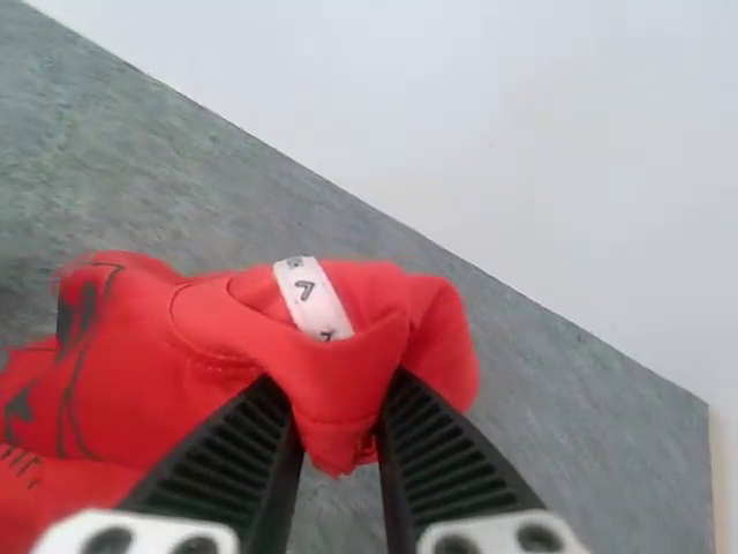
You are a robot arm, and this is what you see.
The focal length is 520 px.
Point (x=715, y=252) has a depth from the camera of 0.41m.
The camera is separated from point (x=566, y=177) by 0.40m.
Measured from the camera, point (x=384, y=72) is 0.38m away.
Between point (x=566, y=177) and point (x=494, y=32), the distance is 0.12m.
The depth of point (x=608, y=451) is 0.47m.
